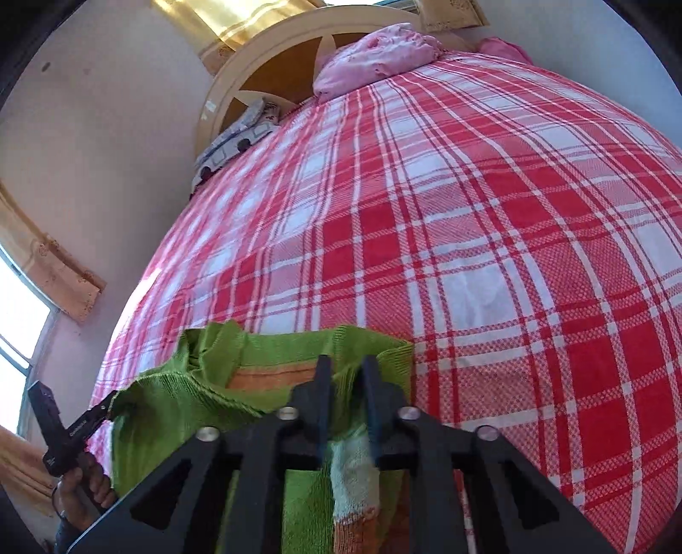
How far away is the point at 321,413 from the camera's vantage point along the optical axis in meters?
0.079

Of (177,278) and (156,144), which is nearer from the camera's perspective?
(177,278)

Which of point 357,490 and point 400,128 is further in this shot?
point 400,128

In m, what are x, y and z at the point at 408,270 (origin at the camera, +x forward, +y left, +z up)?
(0.188, -0.048, 0.017)

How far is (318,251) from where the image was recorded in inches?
10.04

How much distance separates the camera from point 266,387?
0.192 m

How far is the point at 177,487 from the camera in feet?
0.147

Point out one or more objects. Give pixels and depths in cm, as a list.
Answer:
- sweater (264, 361): 20.7 cm

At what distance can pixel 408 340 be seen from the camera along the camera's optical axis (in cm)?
15.8

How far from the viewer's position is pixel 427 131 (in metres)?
0.298

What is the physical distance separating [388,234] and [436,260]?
2.23 inches

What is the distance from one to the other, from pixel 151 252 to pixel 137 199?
452mm

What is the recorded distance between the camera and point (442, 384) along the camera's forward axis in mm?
133

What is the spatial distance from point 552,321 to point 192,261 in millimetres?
566

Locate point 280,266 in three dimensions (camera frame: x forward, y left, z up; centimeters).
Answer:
(27.4, 6.7, 2.9)

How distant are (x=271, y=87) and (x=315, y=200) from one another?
129.0 cm

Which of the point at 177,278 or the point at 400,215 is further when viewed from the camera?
the point at 177,278

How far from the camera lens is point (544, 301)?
12.1 cm
